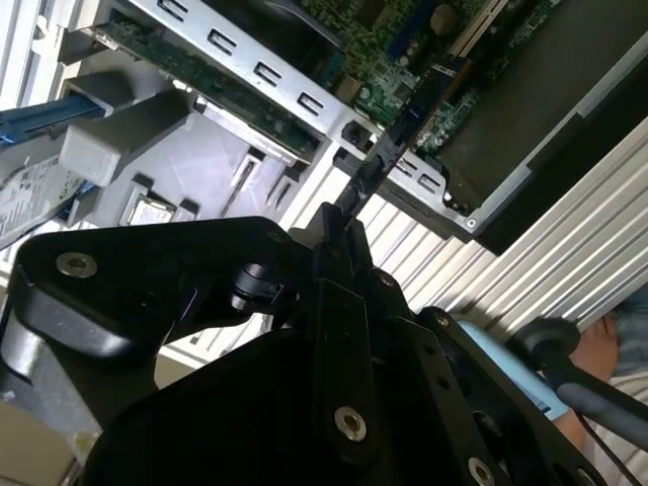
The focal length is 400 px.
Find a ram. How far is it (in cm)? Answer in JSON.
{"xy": [400, 127], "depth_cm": 14.0}
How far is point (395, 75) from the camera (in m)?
0.319
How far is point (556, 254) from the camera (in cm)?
41.1
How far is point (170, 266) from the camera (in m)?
0.083
